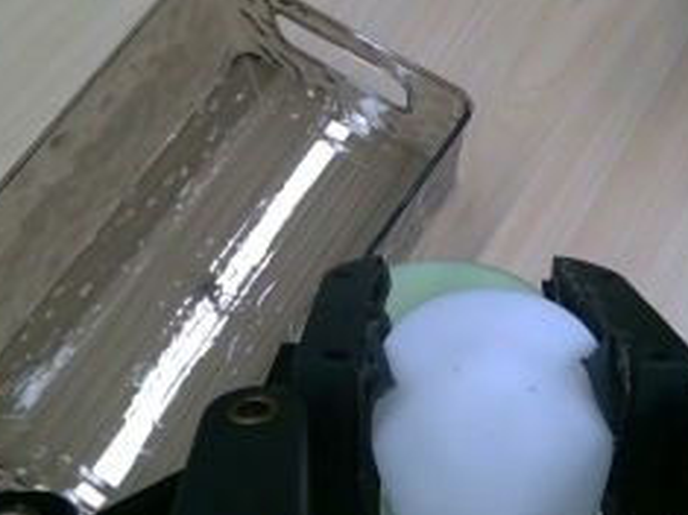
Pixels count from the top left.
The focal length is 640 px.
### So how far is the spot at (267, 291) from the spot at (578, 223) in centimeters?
About 17.3cm, straight-line.

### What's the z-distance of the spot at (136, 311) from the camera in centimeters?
About 34.9cm.

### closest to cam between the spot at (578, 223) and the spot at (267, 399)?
Should be the spot at (267, 399).

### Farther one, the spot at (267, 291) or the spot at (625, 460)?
I'd go with the spot at (267, 291).

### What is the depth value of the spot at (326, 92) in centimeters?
Around 36.9cm.

